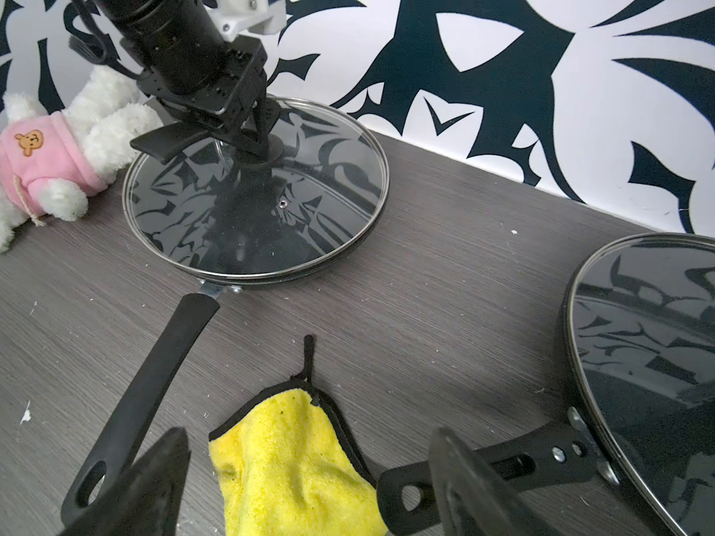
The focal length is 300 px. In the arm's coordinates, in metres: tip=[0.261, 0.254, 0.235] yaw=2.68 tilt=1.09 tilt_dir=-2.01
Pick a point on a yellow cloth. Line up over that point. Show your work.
Yellow cloth: at (294, 490)
Going straight down, the gripper lands at: (325, 479)
Error right in the picture ≈ -0.026 m
Error up in the picture ≈ -0.007 m
Picture right, in the arm's axes = (cos(yaw), sin(yaw)) = (cos(2.68), sin(2.68)) = (-0.895, 0.445)
Picture up, in the arm's axes = (-sin(yaw), cos(yaw)) = (-0.445, -0.895)
Move = error right × picture right + error up × picture up = -0.026 × (-0.895, 0.445) + (-0.007) × (-0.445, -0.895) = (0.026, -0.005) m
New position = tip + move = (0.261, 0.254) + (0.026, -0.005) = (0.287, 0.249) m
Length of the move = √(0.026² + (-0.005)²) = 0.026 m
Lined up already (within 0.02 m)? 0.026 ≥ 0.02, so no
